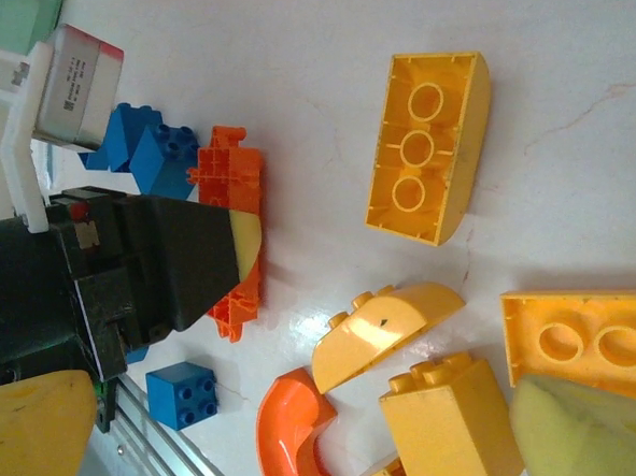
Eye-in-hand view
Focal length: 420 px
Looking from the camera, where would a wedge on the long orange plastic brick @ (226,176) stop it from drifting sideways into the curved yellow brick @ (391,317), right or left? Right
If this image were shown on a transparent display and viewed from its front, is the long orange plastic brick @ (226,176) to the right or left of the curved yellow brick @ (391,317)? Left
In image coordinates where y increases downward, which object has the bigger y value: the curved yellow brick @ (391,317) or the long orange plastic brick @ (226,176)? The curved yellow brick
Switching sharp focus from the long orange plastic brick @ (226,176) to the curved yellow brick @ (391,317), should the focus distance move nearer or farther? Nearer
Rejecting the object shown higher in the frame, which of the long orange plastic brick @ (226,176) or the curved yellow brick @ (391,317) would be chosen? The curved yellow brick
